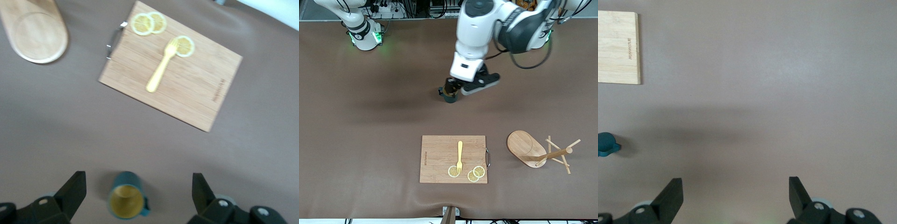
Q1. How much distance lies between the spot at pixel (80, 12) and the spot at pixel (222, 142), point to point, in meters?
A1. 0.532 m

Q2. What is the depth value of the spot at pixel (80, 12), in meters?
A2. 0.475 m

Q3. Estimate the distance from the camera to the spot at pixel (60, 34). [meters]
A3. 0.463 m

Q4. Would you say the spot at pixel (99, 95) lies more than 0.2 m from where the camera is? Write 1 for yes and 0 for no.
A4. 1

Q5. Give me the range from the camera to the spot at pixel (218, 159). [meters]
A5. 0.526 m

Q6. Give the depth of the spot at pixel (147, 34) relative to the camera. [meters]
A6. 0.475 m

Q7. How far into the scene is the spot at pixel (222, 142), counting from the camera, in meters?
A7. 0.527 m

Q8. Give an estimate of the distance between the spot at pixel (147, 34) and the spot at pixel (218, 159). [meters]
A8. 0.404 m

